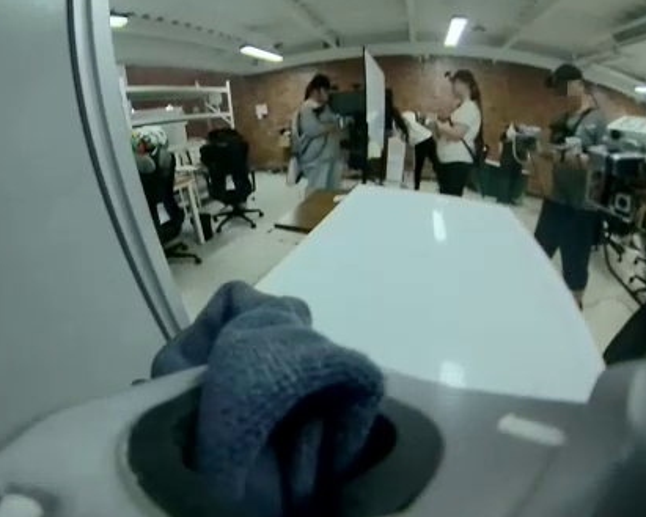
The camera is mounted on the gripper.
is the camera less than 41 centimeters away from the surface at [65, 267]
Yes
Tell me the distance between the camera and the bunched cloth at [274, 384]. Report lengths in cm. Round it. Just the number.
6
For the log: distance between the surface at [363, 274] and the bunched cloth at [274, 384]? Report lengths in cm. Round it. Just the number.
18
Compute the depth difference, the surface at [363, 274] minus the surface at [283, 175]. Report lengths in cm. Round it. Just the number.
-462
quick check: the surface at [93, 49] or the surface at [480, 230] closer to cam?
surface at [93, 49]
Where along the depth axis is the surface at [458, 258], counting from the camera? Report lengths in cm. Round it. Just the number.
26
